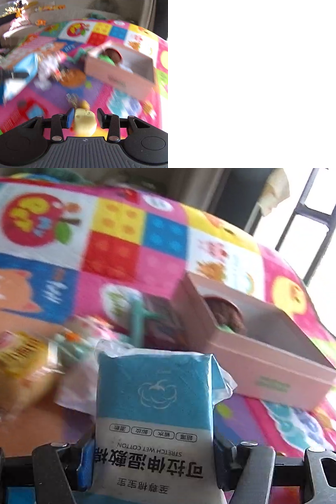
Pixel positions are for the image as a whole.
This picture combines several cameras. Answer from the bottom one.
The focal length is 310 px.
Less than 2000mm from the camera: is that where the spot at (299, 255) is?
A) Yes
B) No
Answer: B)
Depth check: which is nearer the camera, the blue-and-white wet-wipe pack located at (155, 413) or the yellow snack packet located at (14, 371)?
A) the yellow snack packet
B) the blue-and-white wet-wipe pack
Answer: B)
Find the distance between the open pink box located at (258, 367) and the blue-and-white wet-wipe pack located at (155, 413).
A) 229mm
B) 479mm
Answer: A)
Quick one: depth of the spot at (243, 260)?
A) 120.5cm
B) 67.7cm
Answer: B)
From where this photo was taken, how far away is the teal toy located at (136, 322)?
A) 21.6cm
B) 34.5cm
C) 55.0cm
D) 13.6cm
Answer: B)
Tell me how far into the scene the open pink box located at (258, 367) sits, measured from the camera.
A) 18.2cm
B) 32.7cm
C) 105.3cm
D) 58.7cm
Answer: B)
